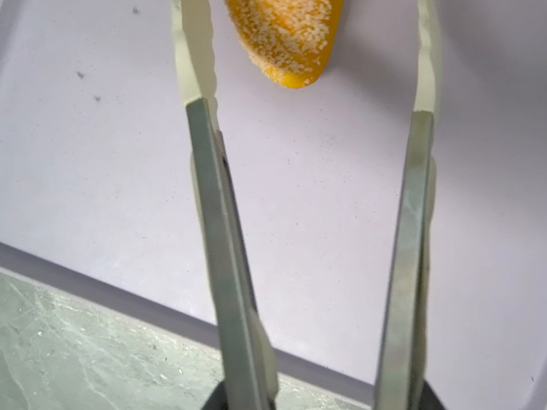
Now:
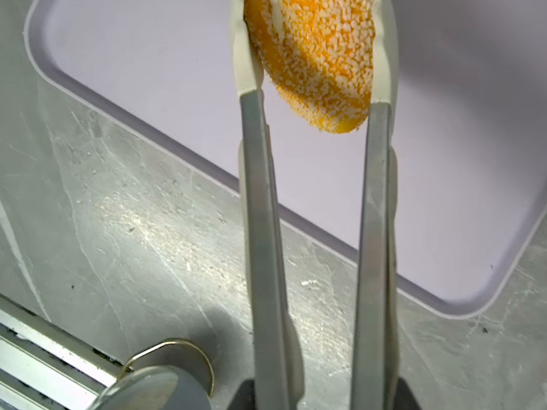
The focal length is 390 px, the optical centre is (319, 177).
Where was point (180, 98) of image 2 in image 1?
[149, 248]
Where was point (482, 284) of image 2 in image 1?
[525, 401]
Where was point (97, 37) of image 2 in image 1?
[33, 189]
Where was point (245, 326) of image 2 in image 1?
out of view
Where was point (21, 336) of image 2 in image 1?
out of view
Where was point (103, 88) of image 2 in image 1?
[50, 250]
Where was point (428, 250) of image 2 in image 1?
[461, 374]
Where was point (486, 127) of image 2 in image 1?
[510, 229]
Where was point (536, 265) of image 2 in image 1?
out of view
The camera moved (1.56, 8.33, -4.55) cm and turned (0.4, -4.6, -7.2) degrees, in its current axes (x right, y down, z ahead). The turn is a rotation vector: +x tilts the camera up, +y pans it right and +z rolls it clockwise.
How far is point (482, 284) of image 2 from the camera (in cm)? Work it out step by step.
Match in image 1: (525, 401)
Lens distortion: small, but non-square pixels can throw off triangulation
Depth by eye: about 29.2 cm
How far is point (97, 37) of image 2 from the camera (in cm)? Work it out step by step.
Match in image 1: (33, 189)
Lens distortion: small, but non-square pixels can throw off triangulation
Depth by eye: about 27.8 cm
